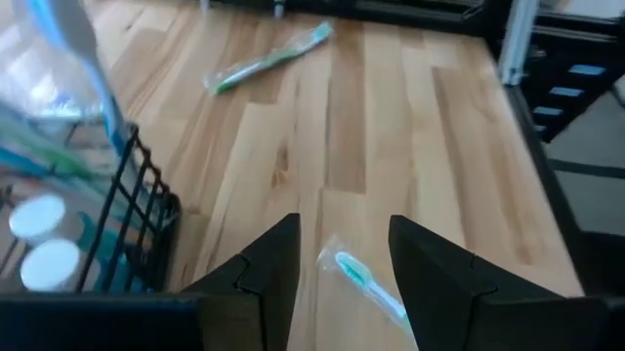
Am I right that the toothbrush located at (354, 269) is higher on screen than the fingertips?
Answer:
No.
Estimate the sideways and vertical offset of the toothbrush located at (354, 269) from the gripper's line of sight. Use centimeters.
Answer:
The sideways and vertical offset from the gripper's axis to the toothbrush located at (354, 269) is 2.0 centimetres to the right and 9.2 centimetres down.
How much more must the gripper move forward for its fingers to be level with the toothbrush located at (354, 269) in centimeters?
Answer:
For the fingertips to be even with the toothbrush located at (354, 269), the arm must advance 10.6 centimetres.
